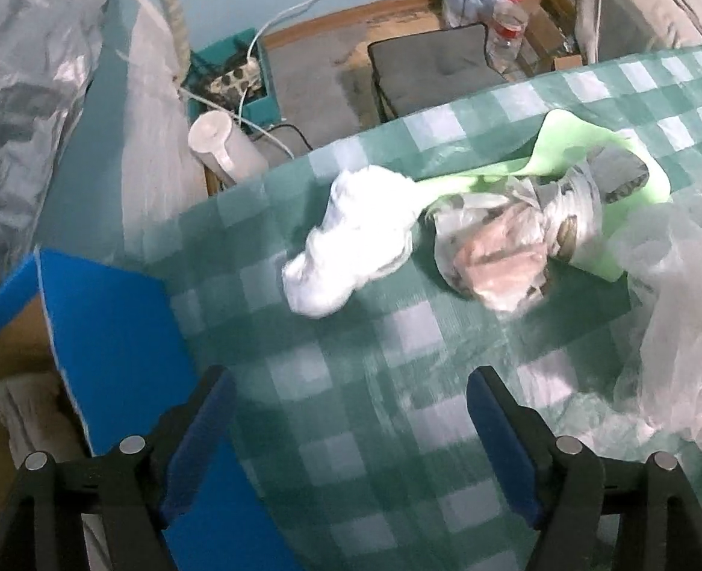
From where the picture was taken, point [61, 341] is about 122 mm away.
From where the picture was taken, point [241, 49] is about 1005 mm away.
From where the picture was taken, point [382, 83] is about 745 mm away.
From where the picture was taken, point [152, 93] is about 761 mm away.
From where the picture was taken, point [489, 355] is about 202 mm away.
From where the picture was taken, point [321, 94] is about 1037 mm away.
